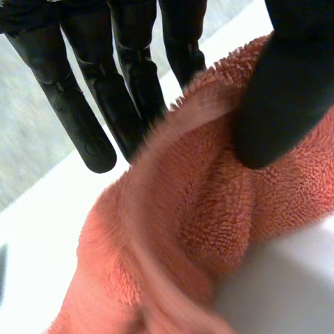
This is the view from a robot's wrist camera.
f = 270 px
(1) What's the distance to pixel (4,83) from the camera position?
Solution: about 547 millimetres
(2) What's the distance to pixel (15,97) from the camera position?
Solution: about 560 millimetres
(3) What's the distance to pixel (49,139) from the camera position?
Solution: about 601 millimetres
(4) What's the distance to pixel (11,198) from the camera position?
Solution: about 588 millimetres
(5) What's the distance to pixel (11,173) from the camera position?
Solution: about 579 millimetres
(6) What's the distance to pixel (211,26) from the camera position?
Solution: about 736 millimetres
